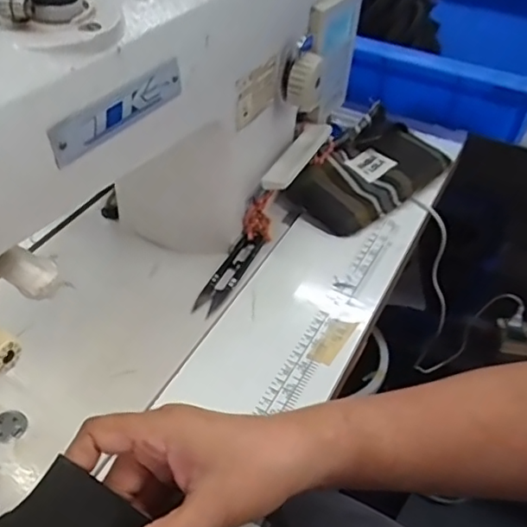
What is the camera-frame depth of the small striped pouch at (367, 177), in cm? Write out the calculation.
Opposite edges: (313, 222), (412, 133)
Physical size across the view ≈ 13.6 cm
Size in pixels = sqrt((412 - 313)^2 + (222 - 133)^2) = 133 px
Focal length ≈ 580 px
Distance from the camera = focal length * physical size / size in pixels = 580 * 13.6 / 133 = 59.3 cm
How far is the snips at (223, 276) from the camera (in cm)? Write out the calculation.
Opposite edges: (262, 238), (206, 315)
Physical size across the view ≈ 8.1 cm
Size in pixels = sqrt((262 - 206)^2 + (315 - 238)^2) = 95 px
Distance from the camera = focal length * physical size / size in pixels = 580 * 8.1 / 95 = 49.5 cm
